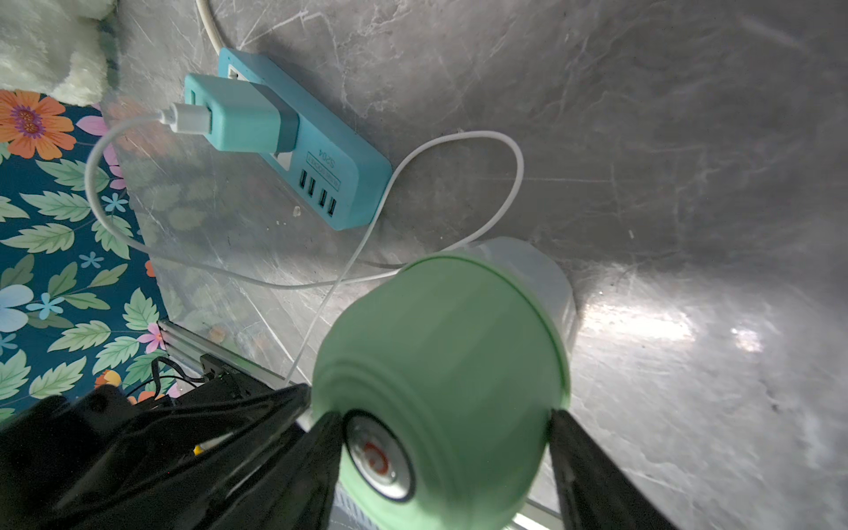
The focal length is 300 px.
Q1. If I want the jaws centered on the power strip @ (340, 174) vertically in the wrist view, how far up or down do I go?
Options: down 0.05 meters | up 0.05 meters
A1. up 0.05 meters

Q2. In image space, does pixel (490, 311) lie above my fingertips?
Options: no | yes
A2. yes

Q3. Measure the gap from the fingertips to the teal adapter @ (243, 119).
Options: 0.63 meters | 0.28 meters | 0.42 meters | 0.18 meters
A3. 0.18 meters

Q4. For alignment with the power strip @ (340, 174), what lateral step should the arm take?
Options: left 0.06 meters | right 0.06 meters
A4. left 0.06 meters

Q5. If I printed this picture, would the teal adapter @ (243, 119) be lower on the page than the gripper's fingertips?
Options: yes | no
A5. no

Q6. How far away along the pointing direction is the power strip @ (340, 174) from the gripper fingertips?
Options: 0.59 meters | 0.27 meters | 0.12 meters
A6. 0.12 meters

